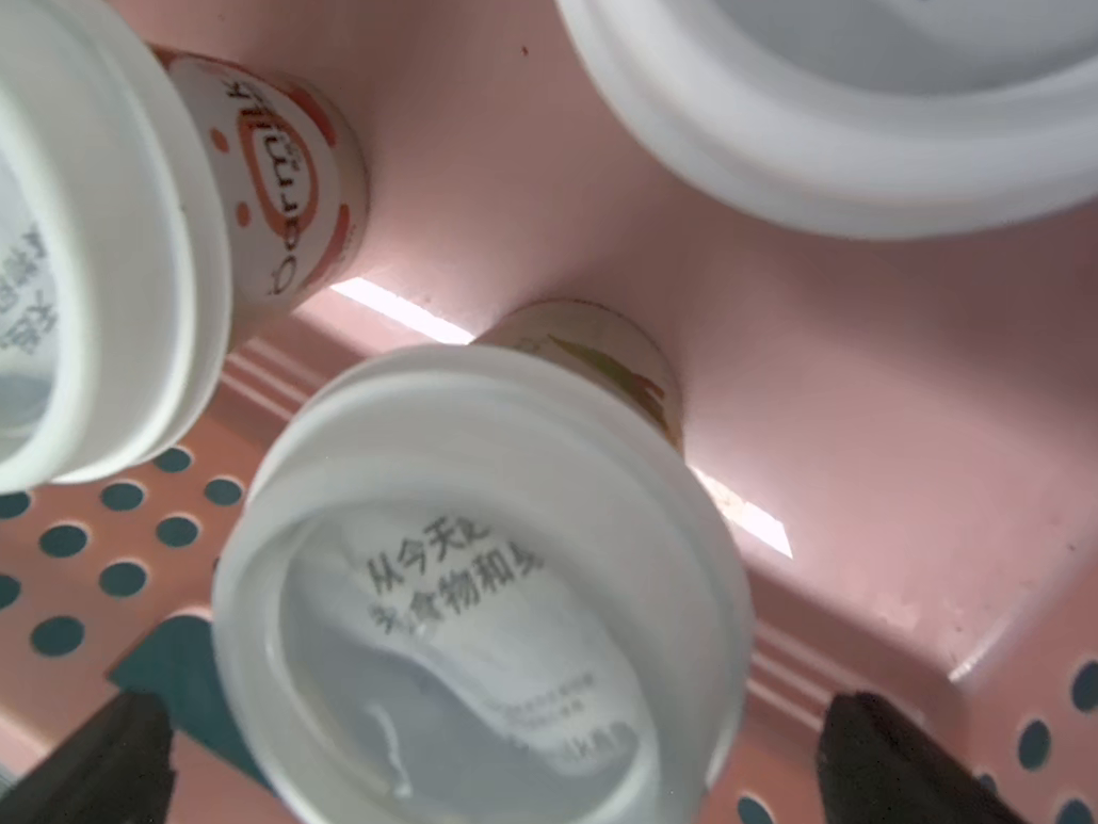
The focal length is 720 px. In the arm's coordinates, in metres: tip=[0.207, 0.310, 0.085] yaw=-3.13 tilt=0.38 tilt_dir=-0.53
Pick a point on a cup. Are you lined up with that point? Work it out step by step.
Cup: at (434, 592)
Where the gripper would land: (480, 741)
Error right in the picture ~ -0.005 m
Error up in the picture ~ 0.024 m
Picture right, in the arm's axes = (cos(yaw), sin(yaw)) = (cos(-3.13), sin(-3.13)) = (-1.000, -0.012)
Picture up, in the arm's axes = (-sin(yaw), cos(yaw)) = (0.012, -1.000)
Move = error right * picture right + error up * picture up = -0.005 * (-1.000, -0.012) + 0.024 * (0.012, -1.000) = (0.005, -0.024) m
New position = tip + move = (0.207, 0.310) + (0.005, -0.024) = (0.212, 0.286) m
Length of the move = sqrt(0.005**2 + (-0.024)**2) = 0.025 m
Lined up (within 0.02 m)? 0.025 >= 0.02, so no
